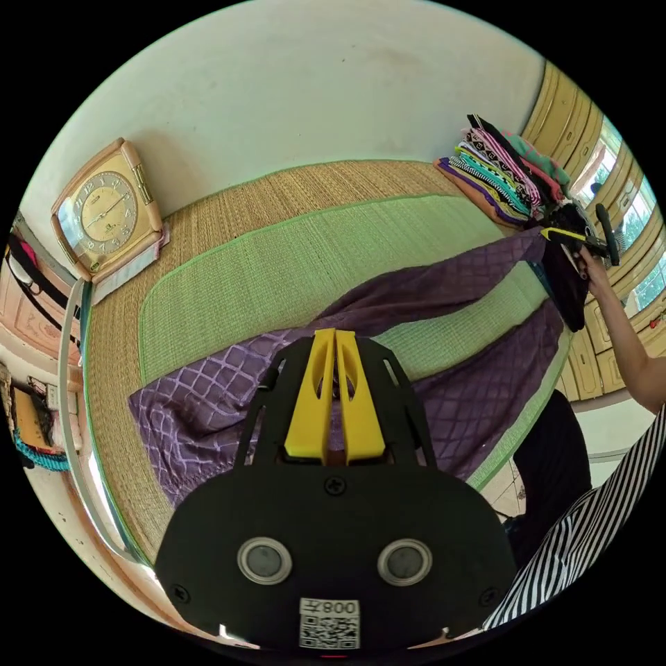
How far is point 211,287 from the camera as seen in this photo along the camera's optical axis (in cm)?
36.0

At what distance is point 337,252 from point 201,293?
0.312 metres

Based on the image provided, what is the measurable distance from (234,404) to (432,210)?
0.739 metres

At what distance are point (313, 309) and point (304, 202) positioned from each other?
0.347 m

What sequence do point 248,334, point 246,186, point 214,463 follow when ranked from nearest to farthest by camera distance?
1. point 214,463
2. point 248,334
3. point 246,186

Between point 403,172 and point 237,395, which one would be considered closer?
point 237,395

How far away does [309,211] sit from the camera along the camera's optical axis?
45.3cm

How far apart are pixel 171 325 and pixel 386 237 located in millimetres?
539

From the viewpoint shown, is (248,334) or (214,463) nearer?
(214,463)

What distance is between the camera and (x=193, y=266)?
37.4 centimetres

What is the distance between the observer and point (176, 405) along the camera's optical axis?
25.5 cm

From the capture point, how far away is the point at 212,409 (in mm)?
260

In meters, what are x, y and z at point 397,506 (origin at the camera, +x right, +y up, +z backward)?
(0.017, -0.047, -0.041)

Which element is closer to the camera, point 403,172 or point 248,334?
point 248,334

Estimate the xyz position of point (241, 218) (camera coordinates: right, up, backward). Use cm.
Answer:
(-26.0, 32.2, -42.9)

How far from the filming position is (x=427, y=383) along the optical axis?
31.9cm

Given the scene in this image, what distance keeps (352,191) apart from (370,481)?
2.189 ft

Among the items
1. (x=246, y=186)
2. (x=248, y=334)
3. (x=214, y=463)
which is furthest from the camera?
(x=246, y=186)

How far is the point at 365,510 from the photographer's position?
4.1 centimetres

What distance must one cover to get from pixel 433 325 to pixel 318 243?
30.6cm

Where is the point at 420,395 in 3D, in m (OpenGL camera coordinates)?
(0.141, -0.095, -0.306)

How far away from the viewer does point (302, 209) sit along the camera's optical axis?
45.3 centimetres

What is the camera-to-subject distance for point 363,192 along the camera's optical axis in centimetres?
50.2
